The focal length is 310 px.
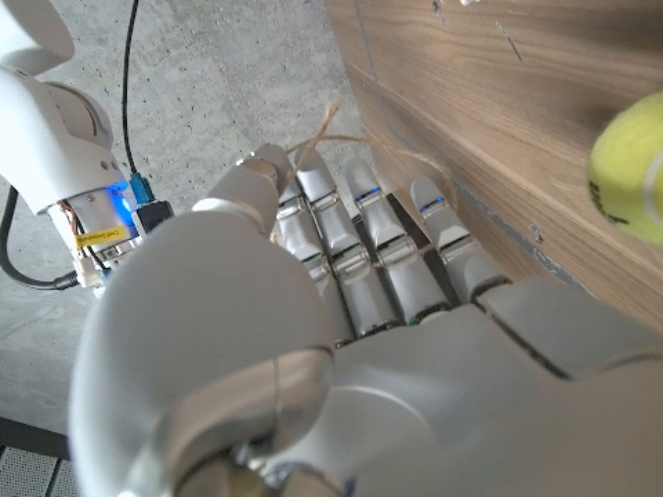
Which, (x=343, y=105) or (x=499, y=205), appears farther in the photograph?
(x=343, y=105)

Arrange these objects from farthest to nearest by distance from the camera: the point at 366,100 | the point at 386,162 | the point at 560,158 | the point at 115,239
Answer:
the point at 386,162
the point at 366,100
the point at 115,239
the point at 560,158

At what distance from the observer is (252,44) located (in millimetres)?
707

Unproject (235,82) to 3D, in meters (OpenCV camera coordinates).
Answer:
(-0.223, -0.357, 0.738)

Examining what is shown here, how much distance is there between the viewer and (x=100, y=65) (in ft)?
2.16

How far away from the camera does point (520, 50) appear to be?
239 millimetres

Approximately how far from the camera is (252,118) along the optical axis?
0.79 metres

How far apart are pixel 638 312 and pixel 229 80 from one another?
2.631 feet

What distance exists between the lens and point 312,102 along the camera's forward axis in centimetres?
80.8

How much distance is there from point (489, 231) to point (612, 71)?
25.6 cm

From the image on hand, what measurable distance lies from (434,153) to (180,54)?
1.899 feet

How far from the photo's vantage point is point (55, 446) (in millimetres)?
1217

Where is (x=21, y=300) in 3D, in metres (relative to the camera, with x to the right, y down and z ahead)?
(-0.872, 0.135, 0.897)

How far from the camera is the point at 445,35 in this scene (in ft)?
1.07

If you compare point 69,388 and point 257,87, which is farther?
point 69,388

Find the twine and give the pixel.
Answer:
(321, 135)

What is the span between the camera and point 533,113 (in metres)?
0.25

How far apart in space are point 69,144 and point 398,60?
416mm
